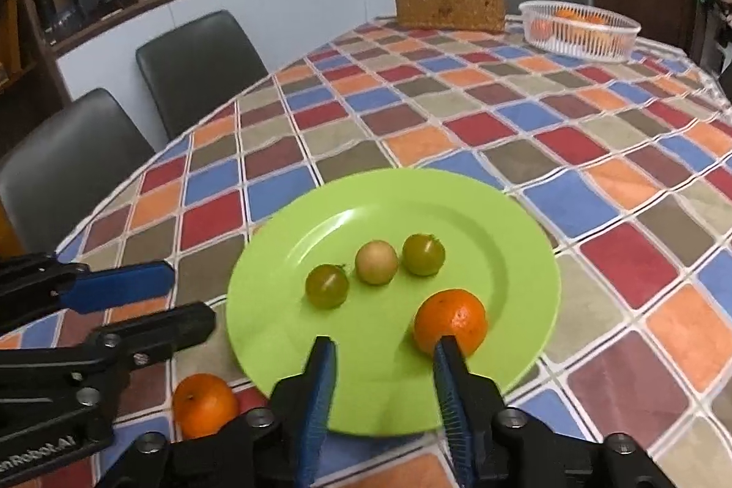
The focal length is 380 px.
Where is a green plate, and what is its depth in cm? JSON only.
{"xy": [514, 277], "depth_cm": 23.0}
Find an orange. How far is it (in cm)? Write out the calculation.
Location: (451, 321)
Endpoints: (413, 322), (488, 322)
Span in pixels = 488 - 413 = 75 px
Physical span: about 4.0 cm
Depth = focal length * physical span / span in pixels = 380 * 4.0 / 75 = 20.3 cm
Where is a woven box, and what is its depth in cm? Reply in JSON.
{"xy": [450, 8], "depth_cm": 72.0}
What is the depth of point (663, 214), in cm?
27.0
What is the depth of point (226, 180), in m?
0.39
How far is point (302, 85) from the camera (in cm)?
57.8
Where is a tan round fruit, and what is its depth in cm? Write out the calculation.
Location: (377, 262)
Endpoints: (377, 240), (377, 286)
Span in pixels = 286 - 240 = 46 px
Physical span: about 3.0 cm
Depth = focal length * physical span / span in pixels = 380 * 3.0 / 46 = 24.8 cm
